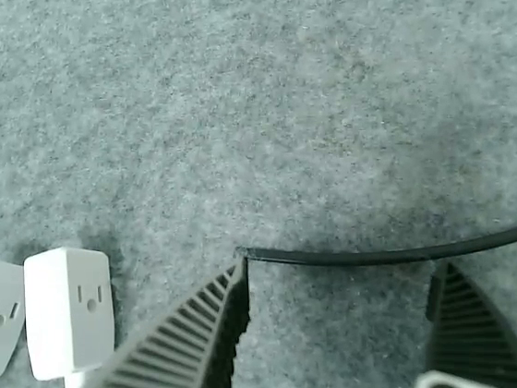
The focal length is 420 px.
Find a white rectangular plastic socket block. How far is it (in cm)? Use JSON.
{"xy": [68, 307], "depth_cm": 14.8}
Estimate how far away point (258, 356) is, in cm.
15.5
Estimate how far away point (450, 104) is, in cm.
16.9
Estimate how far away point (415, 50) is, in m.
0.178
